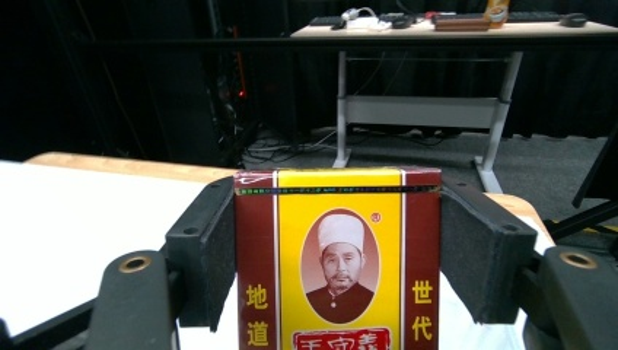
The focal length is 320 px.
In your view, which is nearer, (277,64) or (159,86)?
(159,86)

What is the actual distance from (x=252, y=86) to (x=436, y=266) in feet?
6.715

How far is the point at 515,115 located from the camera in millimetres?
2002

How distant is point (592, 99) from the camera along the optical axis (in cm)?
189.9

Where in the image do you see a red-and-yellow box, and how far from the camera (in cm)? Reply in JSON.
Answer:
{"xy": [337, 258], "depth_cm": 8.9}

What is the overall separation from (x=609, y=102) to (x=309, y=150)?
1.828m

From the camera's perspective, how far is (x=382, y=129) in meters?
2.122

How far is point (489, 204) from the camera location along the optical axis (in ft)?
0.263

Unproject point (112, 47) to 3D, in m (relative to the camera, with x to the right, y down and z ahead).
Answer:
(-0.715, -0.466, 1.150)

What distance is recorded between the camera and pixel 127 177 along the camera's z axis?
442 mm

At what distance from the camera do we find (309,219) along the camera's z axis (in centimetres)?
8.8

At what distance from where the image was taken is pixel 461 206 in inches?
3.19

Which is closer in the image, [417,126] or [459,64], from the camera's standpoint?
[459,64]

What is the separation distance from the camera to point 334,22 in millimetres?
1288

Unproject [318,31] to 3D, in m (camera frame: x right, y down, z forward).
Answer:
(0.038, -0.545, 1.202)

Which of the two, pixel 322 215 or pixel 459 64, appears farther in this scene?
pixel 459 64

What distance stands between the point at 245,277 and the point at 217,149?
1.622 m

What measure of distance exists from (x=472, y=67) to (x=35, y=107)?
1935mm
